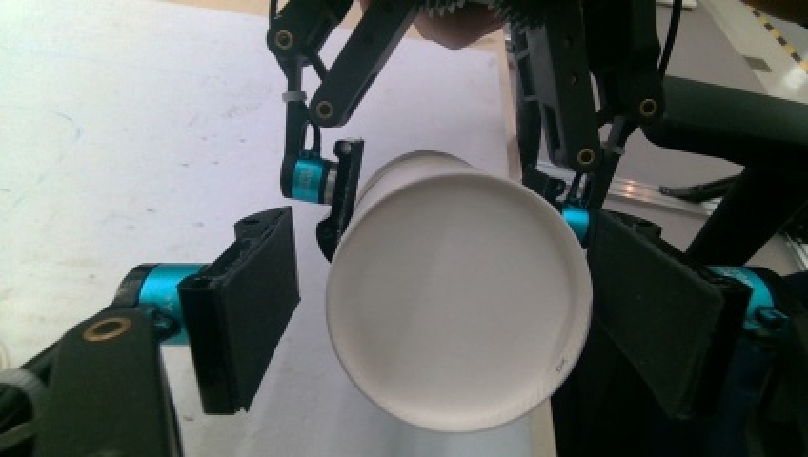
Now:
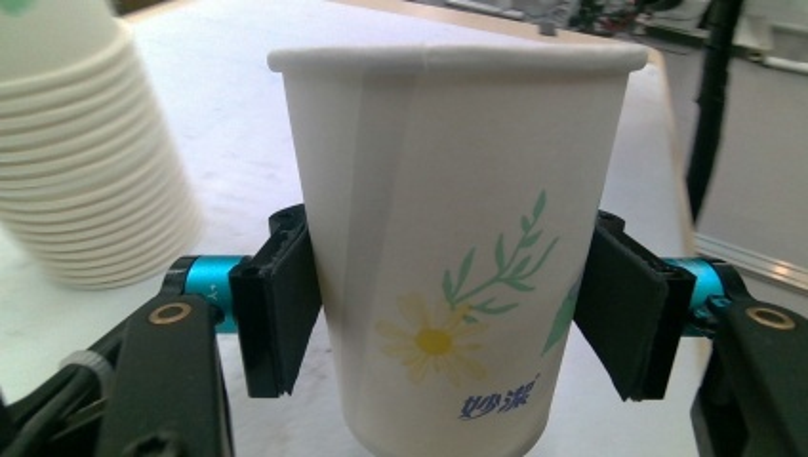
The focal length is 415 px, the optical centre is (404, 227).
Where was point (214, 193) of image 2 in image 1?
[19, 317]
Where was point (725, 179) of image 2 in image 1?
hidden
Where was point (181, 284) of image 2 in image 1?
on the gripper
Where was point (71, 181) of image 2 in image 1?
out of view
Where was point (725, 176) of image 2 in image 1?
hidden
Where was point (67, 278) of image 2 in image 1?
out of view
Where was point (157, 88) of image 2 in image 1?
out of view
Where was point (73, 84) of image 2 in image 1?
out of view
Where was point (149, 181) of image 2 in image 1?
out of view
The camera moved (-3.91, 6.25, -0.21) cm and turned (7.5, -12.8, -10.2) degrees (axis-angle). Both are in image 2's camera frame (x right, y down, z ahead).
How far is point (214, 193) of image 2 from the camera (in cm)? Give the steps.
Match in image 1: (19, 317)
Lens distortion: small
Without the rotation = (19, 317) rotated by (-7.5, 12.8, 10.2) degrees = (145, 303)
Disparity in y = 303 − 193 = 110 px
Pixels from centre = 303 − 227 = 76 px
Depth = (focal length × move down − pixels from centre × move ahead) ÷ disparity = (415 × 6.25 − 76 × (-0.21)) ÷ 110 = (2593.75 − (-15.96)) ÷ 110 = 2609.71 ÷ 110 = 23.7 cm
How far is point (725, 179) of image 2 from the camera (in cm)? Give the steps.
Match in image 1: hidden, so can't triangulate
Depth by eye ≈ 125.5 cm
